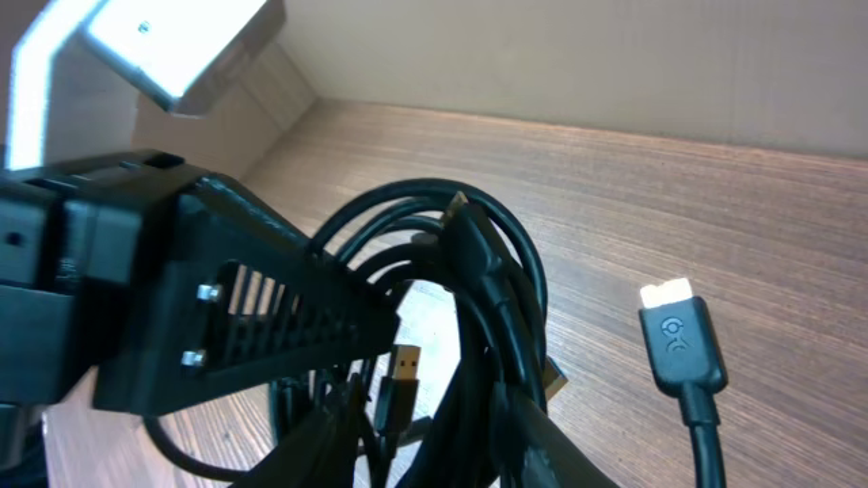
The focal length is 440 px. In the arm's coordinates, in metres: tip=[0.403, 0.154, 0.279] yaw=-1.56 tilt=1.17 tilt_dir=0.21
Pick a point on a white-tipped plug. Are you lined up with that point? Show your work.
White-tipped plug: pixel (674, 336)
Spot straight below the gripper: (461, 429)
Offset right in the image ≈ 0.053 m
Offset up in the image ≈ 0.015 m
Image right, in the arm's axes = (cos(yaw), sin(yaw)) = (cos(-1.56), sin(-1.56)) = (0.011, -1.000)
Image up, in the arm's axes = (-sin(yaw), cos(yaw)) = (1.000, 0.011)
Move = offset right · image right + offset up · image up = 0.053 · (0.011, -1.000) + 0.015 · (1.000, 0.011) = (0.016, -0.053) m
New position = tip + move = (0.403, 0.154) + (0.016, -0.053) = (0.419, 0.101) m
Length of the move = √(0.016² + (-0.053)²) = 0.055 m
Lined up (within 0.02 m)? 0.055 ≥ 0.02, so no
